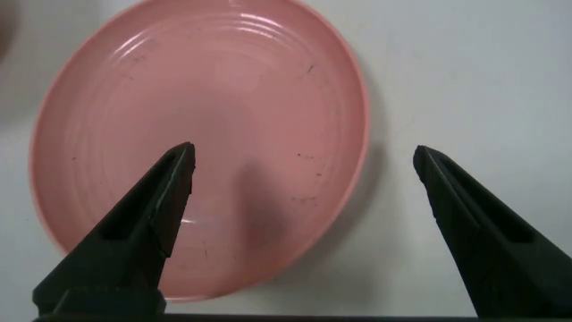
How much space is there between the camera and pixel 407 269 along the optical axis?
15.2 cm

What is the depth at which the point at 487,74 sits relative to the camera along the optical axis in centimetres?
19.5

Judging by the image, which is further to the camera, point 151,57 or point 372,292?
point 151,57

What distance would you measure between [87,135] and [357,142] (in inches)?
6.84

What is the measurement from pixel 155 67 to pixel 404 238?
198 millimetres

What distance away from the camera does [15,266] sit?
0.163 meters

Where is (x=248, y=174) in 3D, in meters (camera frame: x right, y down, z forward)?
(-0.022, 0.009, 0.177)

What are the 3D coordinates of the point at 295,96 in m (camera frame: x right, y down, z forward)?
(0.007, -0.042, 0.192)

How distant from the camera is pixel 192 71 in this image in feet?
0.672

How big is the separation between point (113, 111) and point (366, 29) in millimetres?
190

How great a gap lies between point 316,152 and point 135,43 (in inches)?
5.97

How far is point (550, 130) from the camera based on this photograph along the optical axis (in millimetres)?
176

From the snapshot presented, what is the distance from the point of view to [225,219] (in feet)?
0.548

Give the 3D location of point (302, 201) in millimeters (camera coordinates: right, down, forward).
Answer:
(10, 24, 168)

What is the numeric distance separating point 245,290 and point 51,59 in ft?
0.733

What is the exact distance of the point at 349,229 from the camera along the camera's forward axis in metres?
0.162

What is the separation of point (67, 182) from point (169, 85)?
89mm

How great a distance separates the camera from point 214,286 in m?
0.148

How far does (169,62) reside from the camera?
0.683 ft

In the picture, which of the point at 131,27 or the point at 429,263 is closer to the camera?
the point at 429,263

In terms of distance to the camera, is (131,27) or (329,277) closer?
(329,277)
